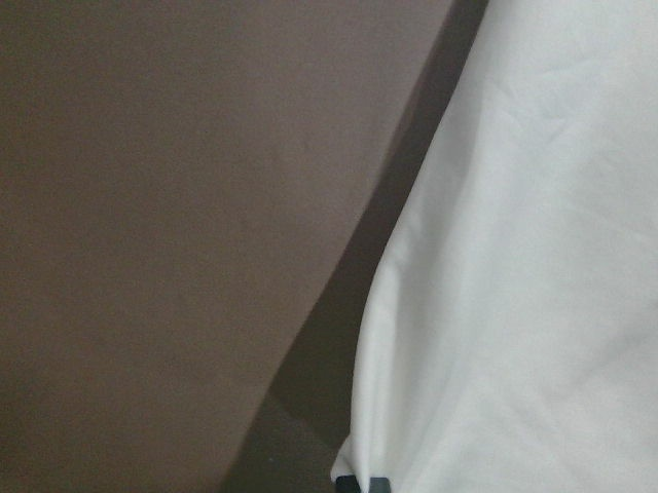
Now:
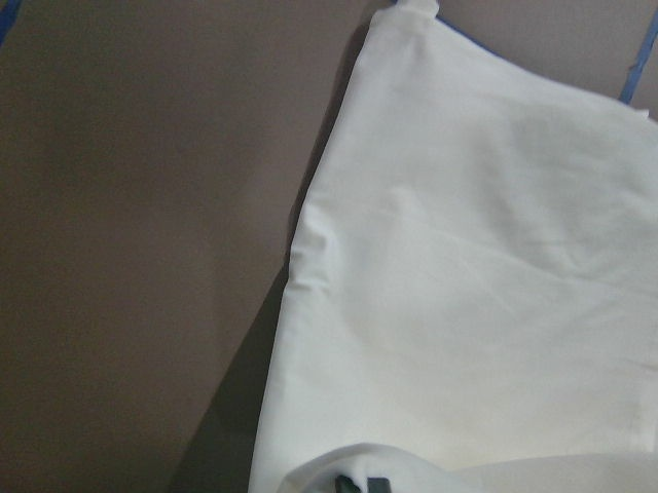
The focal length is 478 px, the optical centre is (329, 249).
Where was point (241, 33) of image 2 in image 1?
out of view
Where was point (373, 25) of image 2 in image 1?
out of view
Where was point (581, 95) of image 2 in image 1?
out of view
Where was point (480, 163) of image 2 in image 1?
out of view
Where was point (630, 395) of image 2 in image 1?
out of view
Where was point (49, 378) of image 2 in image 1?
out of view
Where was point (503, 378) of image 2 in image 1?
out of view
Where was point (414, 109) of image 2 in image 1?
out of view
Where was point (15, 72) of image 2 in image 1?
out of view
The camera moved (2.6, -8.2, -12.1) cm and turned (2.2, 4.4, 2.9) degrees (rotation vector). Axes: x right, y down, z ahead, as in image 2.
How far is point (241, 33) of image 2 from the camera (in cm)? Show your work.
Match in image 1: out of view, so can't triangulate
Depth by eye ≈ 31.8 cm
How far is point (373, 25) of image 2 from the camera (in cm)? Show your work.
Match in image 1: out of view, so can't triangulate
Depth by eye ≈ 33.0 cm
